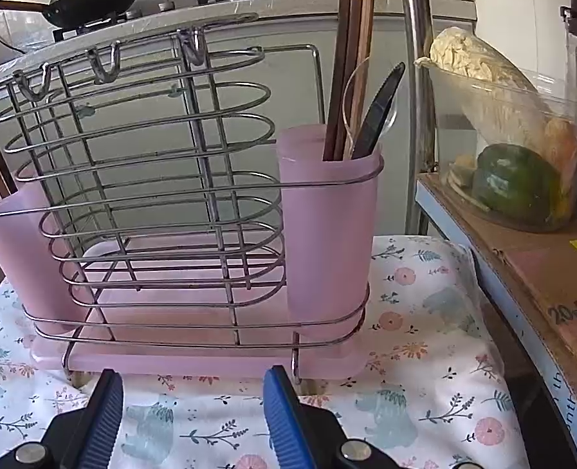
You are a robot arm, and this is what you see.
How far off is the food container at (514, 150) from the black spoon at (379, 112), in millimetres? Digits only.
286
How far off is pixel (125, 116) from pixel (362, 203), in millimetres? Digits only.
856
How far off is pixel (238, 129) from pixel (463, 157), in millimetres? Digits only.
618
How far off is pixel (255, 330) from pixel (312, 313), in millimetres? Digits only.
48
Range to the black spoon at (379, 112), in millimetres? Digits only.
189
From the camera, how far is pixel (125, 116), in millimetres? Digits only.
893
